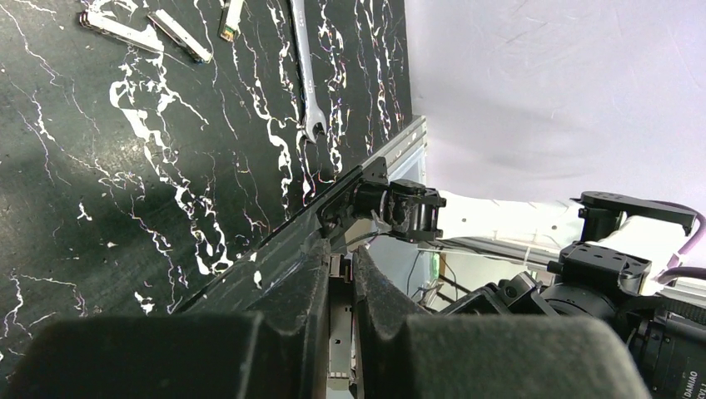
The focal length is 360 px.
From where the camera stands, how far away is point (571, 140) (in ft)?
2.085

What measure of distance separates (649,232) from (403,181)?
295 millimetres

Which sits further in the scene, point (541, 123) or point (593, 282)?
point (541, 123)

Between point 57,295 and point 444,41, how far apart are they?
26.58 inches

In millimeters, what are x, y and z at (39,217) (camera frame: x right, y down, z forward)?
(-220, 10, 255)

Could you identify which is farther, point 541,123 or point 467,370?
point 541,123

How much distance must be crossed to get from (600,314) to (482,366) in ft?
0.818

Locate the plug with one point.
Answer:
(340,333)

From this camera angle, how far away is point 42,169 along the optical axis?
0.252m

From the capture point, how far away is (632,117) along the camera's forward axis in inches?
22.40

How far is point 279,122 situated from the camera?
0.436 metres

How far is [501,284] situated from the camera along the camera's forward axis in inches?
7.58

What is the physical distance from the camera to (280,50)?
0.416m

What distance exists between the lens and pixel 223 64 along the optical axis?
1.174 feet

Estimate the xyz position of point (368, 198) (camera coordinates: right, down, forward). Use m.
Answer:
(0.034, -0.008, 0.569)

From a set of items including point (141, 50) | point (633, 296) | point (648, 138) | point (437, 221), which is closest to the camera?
point (633, 296)

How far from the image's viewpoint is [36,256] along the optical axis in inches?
10.09

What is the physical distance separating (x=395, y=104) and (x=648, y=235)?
436mm
